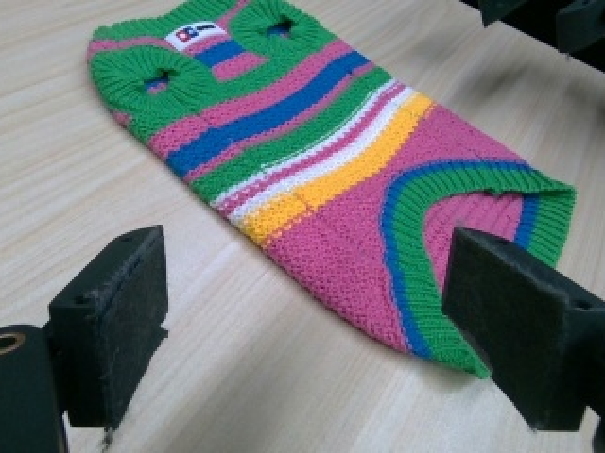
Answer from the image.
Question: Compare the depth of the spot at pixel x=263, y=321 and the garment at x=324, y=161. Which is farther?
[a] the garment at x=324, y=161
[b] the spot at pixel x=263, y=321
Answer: a

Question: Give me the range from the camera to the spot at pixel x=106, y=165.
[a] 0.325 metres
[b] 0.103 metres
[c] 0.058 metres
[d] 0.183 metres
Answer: d

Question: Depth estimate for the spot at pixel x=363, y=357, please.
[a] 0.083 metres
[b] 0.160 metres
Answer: b

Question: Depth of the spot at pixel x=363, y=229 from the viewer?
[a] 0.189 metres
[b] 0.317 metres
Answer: a

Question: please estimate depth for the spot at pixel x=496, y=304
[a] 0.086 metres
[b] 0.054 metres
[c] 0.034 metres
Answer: a

